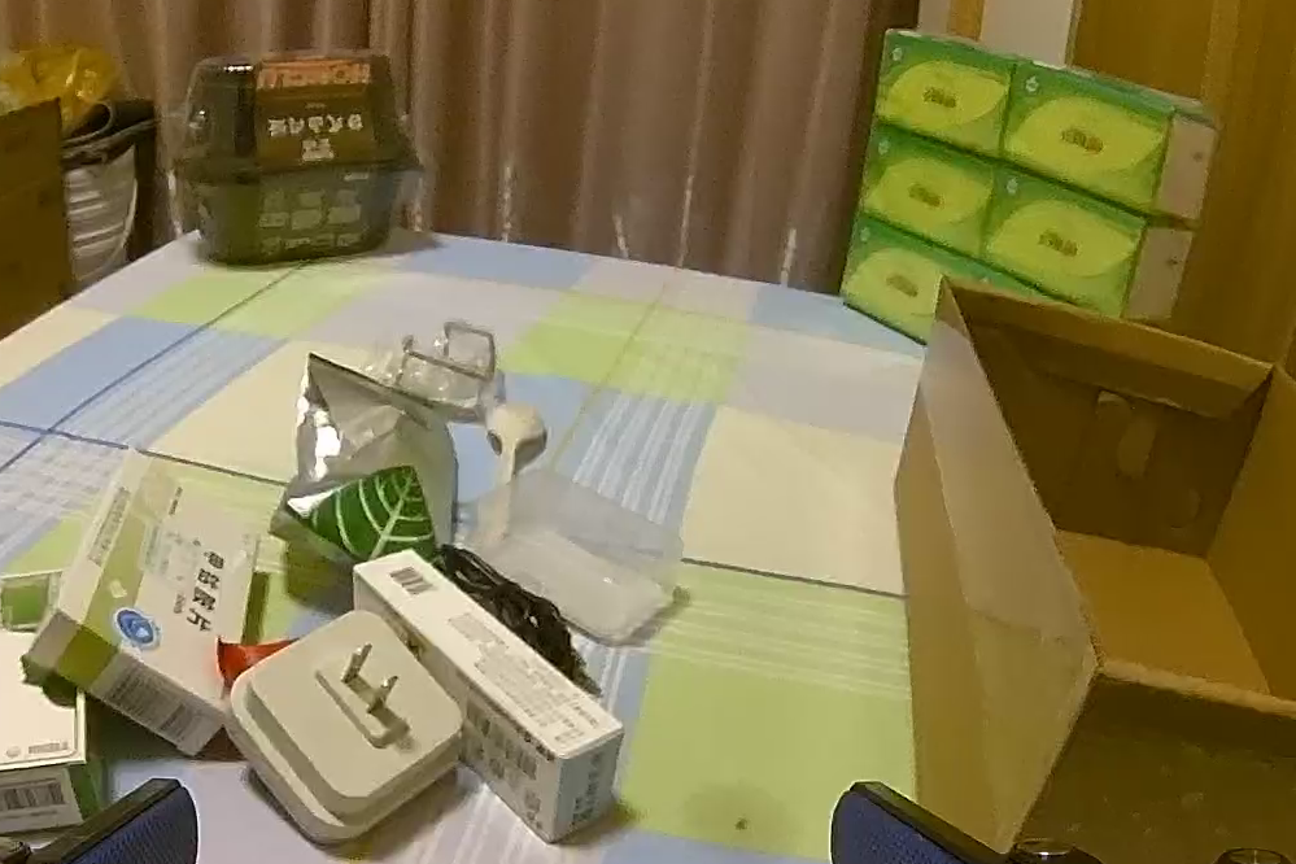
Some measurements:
camera fixed. does the white plug adapter move left or right to get centred horizontally?
[A] left
[B] right
[B]

Looking at this image, is the cardboard box at 535,738 placed to the right or the left of the white plug adapter?
[A] left
[B] right
[B]

Is the white plug adapter too wide for a parallel gripper with a 40 mm stroke?
[A] Yes
[B] No
[A]

